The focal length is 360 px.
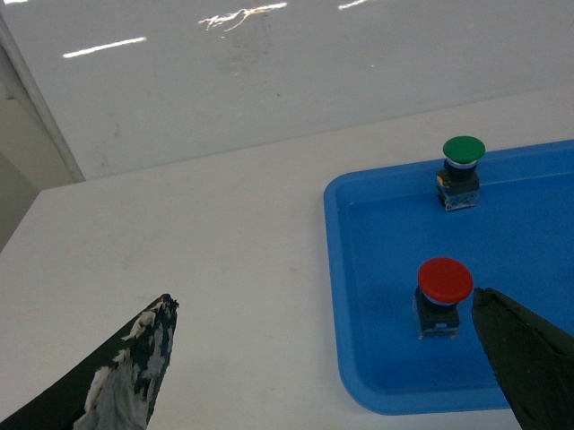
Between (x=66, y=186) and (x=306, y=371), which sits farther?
(x=66, y=186)

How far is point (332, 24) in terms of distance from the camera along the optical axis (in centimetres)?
50.0

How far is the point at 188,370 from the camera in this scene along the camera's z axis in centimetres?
33.1

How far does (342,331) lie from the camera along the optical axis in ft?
0.963

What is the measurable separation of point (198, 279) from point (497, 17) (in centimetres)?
52.6

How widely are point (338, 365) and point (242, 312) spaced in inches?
4.84

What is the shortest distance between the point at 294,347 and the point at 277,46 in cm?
41.3

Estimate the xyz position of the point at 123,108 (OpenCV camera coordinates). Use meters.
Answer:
(-0.267, -0.179, 0.556)

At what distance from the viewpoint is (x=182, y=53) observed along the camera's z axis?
0.519 metres

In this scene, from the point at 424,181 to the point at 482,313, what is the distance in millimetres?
333

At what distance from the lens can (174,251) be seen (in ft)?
1.441

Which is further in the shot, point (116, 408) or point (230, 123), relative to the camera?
point (230, 123)

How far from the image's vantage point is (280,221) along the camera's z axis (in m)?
0.437

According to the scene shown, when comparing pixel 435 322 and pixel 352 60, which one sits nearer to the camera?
pixel 435 322

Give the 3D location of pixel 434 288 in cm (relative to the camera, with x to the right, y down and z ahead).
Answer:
(9.8, 4.6, 25.5)

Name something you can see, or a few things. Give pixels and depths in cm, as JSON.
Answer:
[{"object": "green button", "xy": [463, 169], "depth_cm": 35.0}, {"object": "red button", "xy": [445, 294], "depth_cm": 25.1}]

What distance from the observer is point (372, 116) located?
55.8cm

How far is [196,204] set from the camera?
1.614 feet
